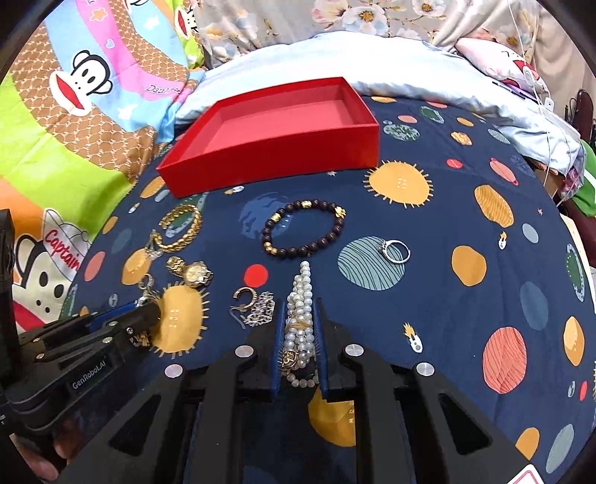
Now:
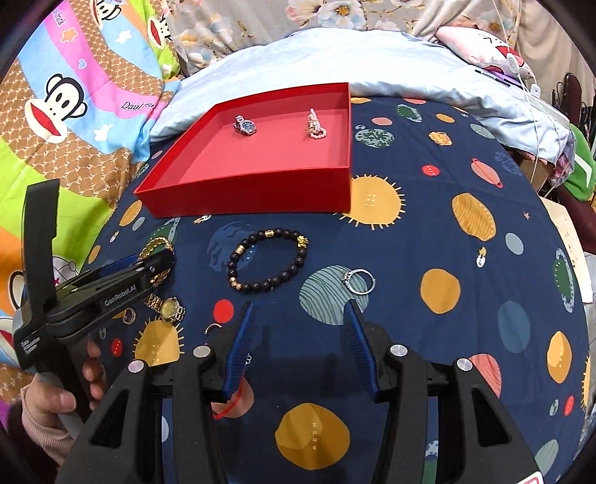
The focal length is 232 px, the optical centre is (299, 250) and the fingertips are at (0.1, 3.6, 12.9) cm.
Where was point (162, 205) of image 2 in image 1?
[186, 176]
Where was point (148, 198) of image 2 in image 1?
[172, 171]
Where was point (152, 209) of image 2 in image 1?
[176, 182]
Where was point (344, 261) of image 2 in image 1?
[379, 233]
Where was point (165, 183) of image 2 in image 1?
[190, 155]
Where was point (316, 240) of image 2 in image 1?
[352, 212]
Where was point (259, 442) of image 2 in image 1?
[289, 416]
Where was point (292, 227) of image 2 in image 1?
[329, 199]
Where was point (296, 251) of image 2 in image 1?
[333, 220]
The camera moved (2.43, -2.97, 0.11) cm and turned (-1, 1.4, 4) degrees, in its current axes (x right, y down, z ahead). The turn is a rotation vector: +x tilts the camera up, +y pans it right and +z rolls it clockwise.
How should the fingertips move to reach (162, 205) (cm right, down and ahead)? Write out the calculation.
Match in image 1: (186, 176)
Lens distortion: too large to triangulate
Depth ≈ 23.0 cm
Right of the camera ≈ -15.8 cm
Down from the camera ≈ -5.2 cm
From the fingertips = (right, down, depth) - fingertips = (-15.8, -5.2, 23.0) - (0.1, 3.6, 12.9) = (-15.9, -8.8, 10.1) cm
Between the fingers? no
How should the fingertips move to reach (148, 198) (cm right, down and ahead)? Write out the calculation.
Match in image 1: (172, 171)
Lens distortion: too large to triangulate
Depth ≈ 22.1 cm
Right of the camera ≈ -17.4 cm
Down from the camera ≈ -6.0 cm
From the fingertips = (right, down, depth) - fingertips = (-17.4, -6.0, 22.1) - (0.1, 3.6, 12.9) = (-17.5, -9.6, 9.2) cm
Between the fingers? no
